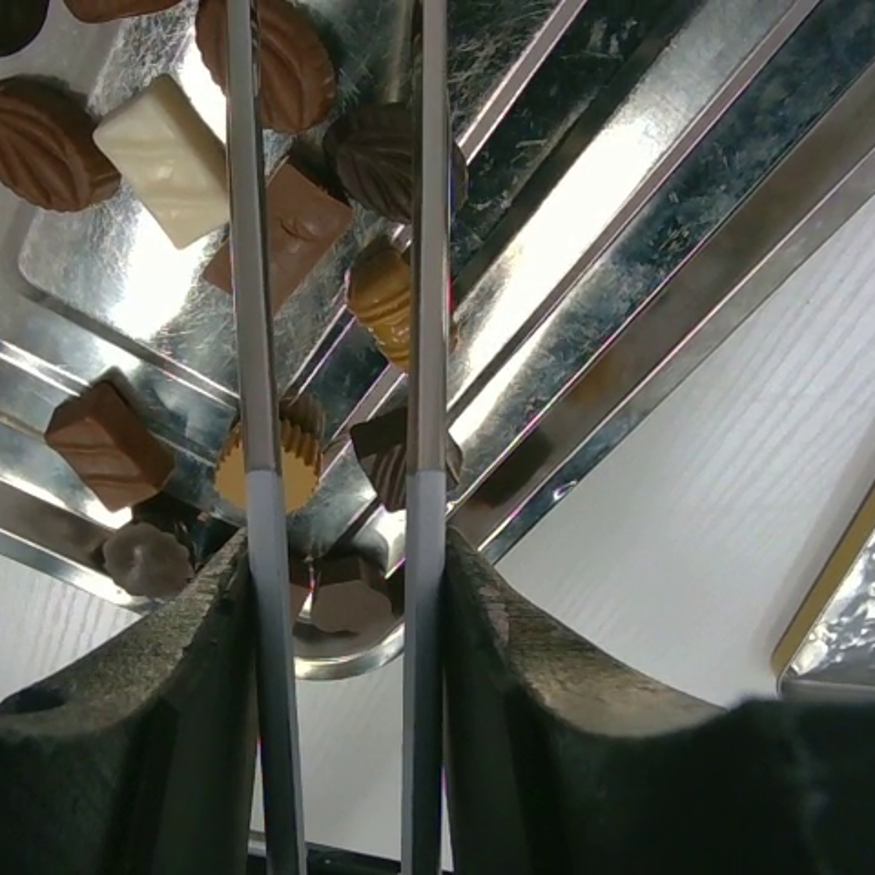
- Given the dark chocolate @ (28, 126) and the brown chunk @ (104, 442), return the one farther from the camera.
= brown chunk
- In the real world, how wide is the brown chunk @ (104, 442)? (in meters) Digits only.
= 0.023
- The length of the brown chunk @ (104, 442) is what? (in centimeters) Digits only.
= 3.6
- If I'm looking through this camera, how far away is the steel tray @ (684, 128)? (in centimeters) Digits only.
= 19.0
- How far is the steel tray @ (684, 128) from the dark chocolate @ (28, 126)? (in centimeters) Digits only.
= 15.4
